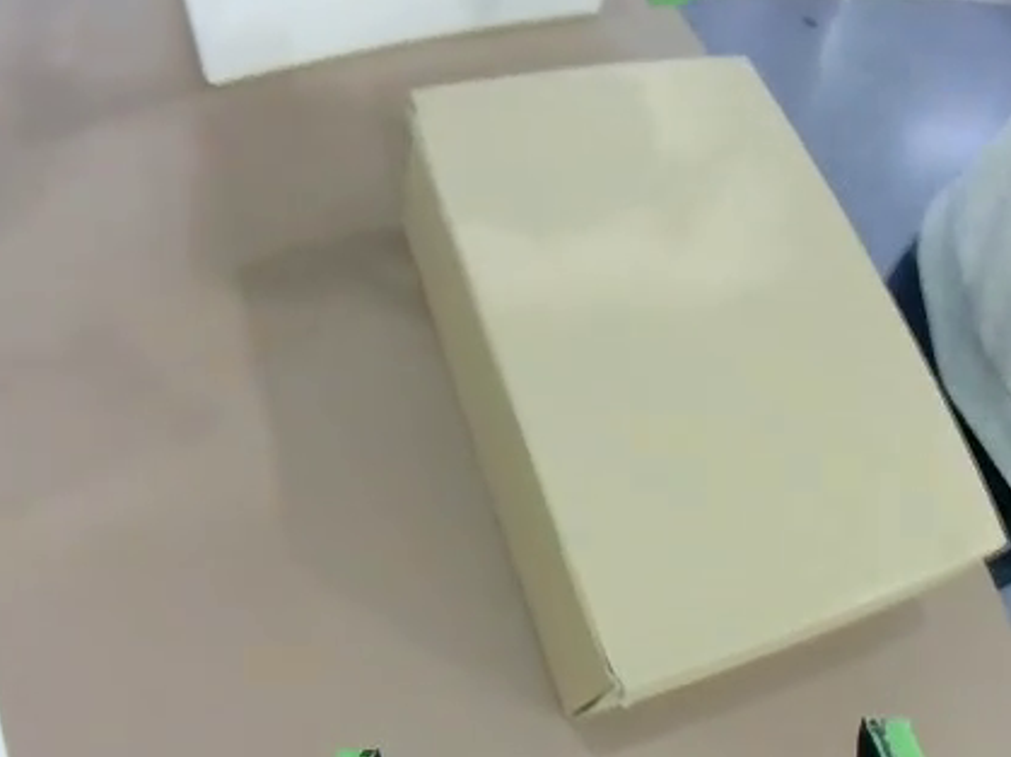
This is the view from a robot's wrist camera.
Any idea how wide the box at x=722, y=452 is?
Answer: 23.5 centimetres
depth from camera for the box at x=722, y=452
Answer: 38.8 centimetres
